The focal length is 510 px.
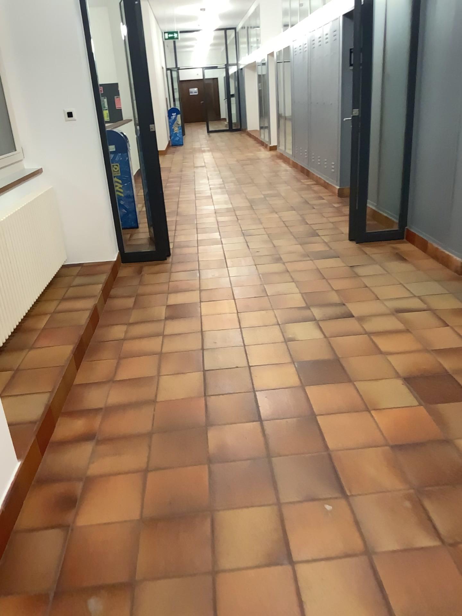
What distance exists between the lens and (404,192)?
4.66 m

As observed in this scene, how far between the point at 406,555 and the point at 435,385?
3.45ft

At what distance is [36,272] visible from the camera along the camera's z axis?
11.0ft

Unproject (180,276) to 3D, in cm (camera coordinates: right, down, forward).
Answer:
(-40, -20, 419)

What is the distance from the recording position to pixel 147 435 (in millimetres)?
2271

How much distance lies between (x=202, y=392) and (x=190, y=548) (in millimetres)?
949

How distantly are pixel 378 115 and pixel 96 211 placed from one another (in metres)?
2.66

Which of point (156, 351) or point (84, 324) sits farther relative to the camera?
point (84, 324)

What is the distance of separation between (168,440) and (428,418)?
3.71ft

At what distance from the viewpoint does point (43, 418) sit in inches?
88.4

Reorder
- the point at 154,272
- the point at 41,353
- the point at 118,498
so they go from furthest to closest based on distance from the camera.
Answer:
the point at 154,272 > the point at 41,353 > the point at 118,498

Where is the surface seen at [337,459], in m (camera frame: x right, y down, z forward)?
(0.42, 0.63, 2.03)

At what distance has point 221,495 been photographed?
1895 millimetres

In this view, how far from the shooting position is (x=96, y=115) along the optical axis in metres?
4.04

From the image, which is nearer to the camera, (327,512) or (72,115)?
(327,512)

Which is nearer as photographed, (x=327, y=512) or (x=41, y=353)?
(x=327, y=512)

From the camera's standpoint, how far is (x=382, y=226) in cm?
499

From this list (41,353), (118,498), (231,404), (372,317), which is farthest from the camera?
(372,317)

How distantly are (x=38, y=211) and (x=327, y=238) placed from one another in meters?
2.62

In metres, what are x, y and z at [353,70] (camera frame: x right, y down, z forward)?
(1.05, -1.96, 4.36)

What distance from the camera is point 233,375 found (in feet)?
8.85

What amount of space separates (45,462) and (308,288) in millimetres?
2230

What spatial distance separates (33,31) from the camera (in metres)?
3.72
